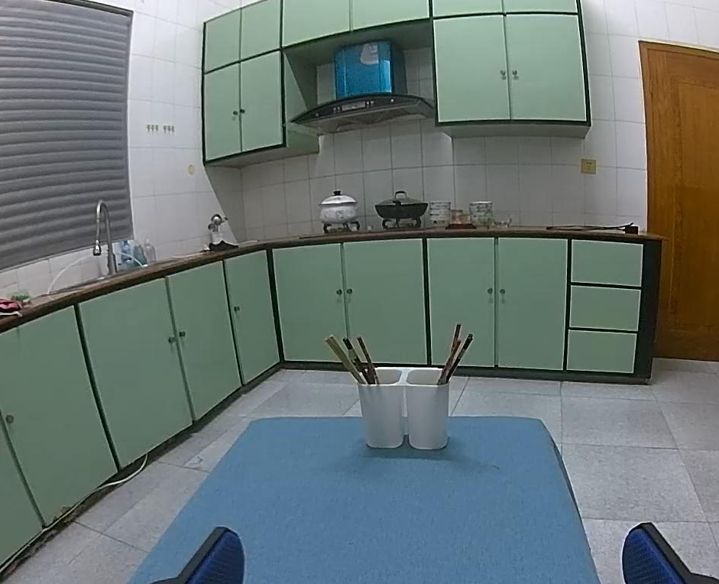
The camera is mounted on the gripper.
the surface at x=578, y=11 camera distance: 1974 mm
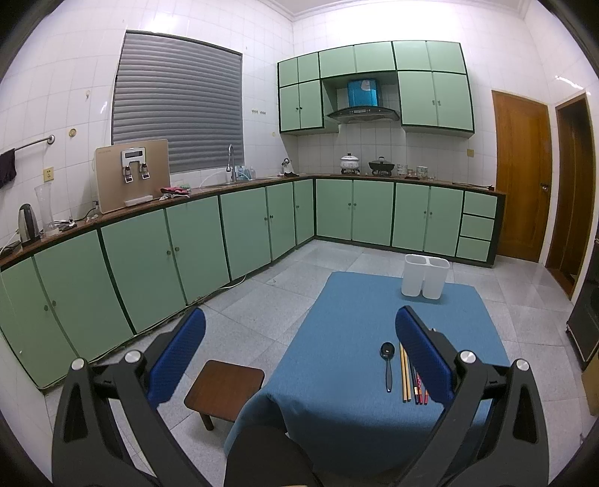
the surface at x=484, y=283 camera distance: 1568 mm
